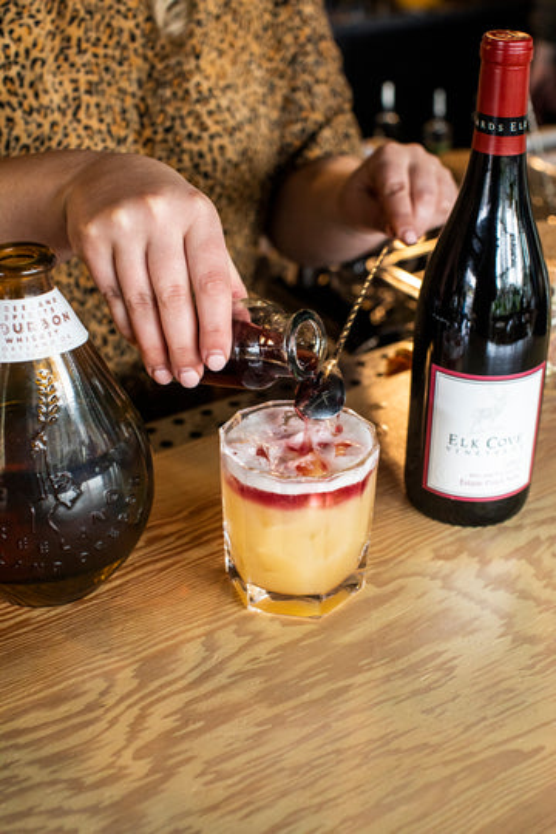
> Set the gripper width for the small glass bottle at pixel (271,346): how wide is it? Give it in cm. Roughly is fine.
5
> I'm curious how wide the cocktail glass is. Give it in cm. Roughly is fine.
9
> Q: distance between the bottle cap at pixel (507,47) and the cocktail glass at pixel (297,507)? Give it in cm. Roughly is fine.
28
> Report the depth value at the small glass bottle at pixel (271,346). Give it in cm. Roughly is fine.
75
